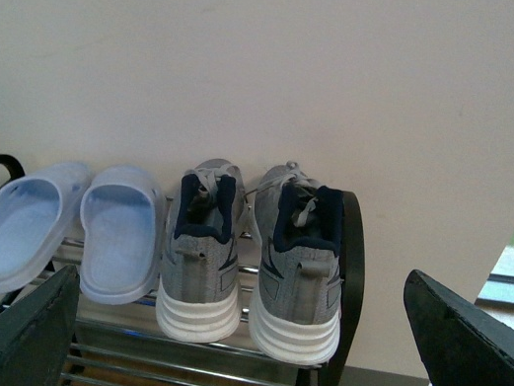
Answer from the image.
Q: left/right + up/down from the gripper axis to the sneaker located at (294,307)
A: It's 6.2 centimetres to the right and 18.0 centimetres down.
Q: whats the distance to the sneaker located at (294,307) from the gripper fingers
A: That's about 25.0 centimetres.
